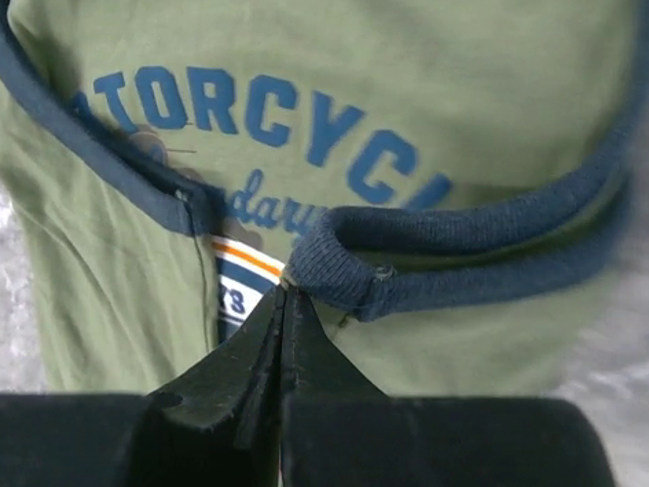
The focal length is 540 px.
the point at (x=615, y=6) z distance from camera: 14.6 centimeters
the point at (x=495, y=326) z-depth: 18.3 centimeters
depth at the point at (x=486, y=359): 19.2 centimeters
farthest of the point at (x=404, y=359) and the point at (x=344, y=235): The point at (x=404, y=359)
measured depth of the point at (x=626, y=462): 18.8 centimeters
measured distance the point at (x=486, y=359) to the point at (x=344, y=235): 7.5 centimeters
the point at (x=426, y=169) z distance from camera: 18.1 centimeters
